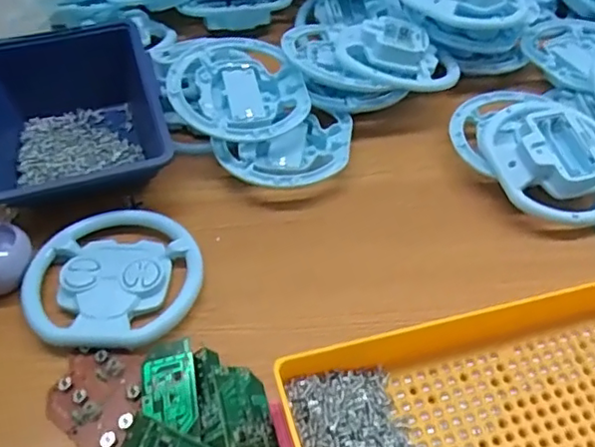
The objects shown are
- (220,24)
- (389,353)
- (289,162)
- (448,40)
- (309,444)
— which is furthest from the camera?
(220,24)

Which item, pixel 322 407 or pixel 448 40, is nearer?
pixel 322 407

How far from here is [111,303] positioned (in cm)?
34.5

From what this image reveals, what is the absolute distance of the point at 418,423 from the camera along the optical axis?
29.0 cm

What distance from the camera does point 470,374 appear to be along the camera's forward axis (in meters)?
0.308

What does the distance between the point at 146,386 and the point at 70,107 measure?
0.258 meters

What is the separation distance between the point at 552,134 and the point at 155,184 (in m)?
0.282

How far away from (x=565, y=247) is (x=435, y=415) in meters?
0.163

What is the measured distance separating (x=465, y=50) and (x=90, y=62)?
0.302 metres

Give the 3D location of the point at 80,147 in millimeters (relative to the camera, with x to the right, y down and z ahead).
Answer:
(-162, -57, 440)

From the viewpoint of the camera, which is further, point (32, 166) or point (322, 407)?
point (32, 166)

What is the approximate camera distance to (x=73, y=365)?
0.329 metres

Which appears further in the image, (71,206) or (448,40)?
(448,40)

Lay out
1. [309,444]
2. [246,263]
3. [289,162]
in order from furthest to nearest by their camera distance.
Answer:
[289,162], [246,263], [309,444]

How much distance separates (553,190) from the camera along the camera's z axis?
0.394 metres

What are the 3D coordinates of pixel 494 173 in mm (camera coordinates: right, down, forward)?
(134, -34, 402)

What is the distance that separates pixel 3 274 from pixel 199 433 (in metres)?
0.157

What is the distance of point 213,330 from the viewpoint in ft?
1.132

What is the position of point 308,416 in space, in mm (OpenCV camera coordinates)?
(5, 90, 277)

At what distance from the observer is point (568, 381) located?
30.4 centimetres

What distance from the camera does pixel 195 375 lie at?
0.315 metres

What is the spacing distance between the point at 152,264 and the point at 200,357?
0.234ft

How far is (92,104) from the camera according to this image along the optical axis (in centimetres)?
47.5
